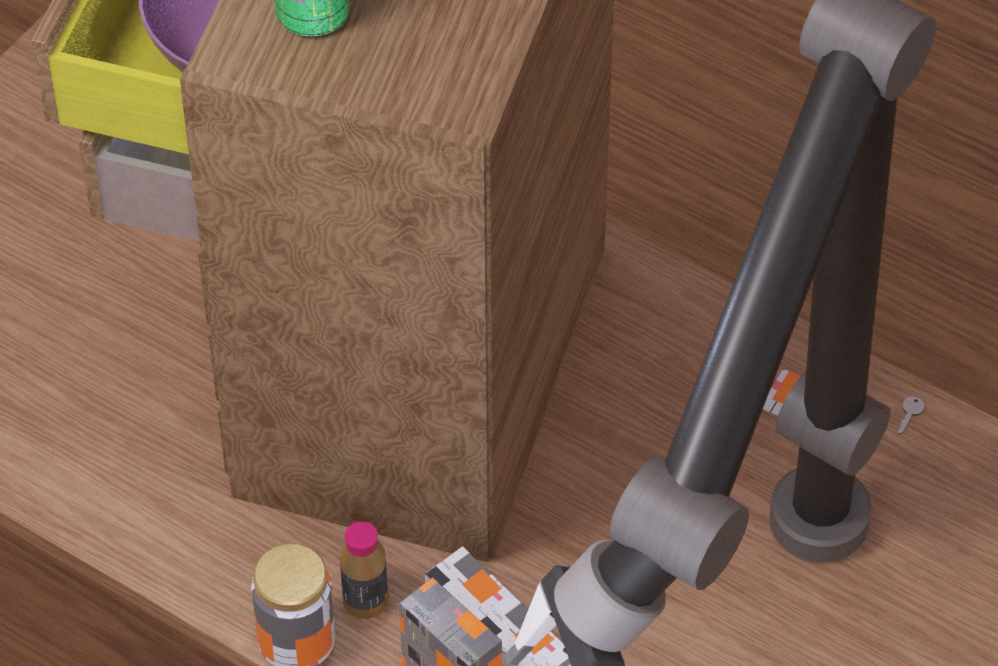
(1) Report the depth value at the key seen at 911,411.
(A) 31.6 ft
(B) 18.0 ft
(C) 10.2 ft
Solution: (C) 10.2 ft
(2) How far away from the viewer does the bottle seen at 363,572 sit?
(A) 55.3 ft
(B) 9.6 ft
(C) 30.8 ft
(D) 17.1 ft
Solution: (B) 9.6 ft
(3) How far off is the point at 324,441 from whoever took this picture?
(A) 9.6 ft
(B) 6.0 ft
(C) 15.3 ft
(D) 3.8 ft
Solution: (A) 9.6 ft
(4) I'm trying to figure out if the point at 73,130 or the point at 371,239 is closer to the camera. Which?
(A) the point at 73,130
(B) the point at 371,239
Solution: (B) the point at 371,239
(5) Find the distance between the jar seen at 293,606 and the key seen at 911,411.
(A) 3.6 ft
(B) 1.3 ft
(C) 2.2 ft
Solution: (C) 2.2 ft
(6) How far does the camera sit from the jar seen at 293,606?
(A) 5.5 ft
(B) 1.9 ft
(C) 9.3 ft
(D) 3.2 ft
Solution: (C) 9.3 ft
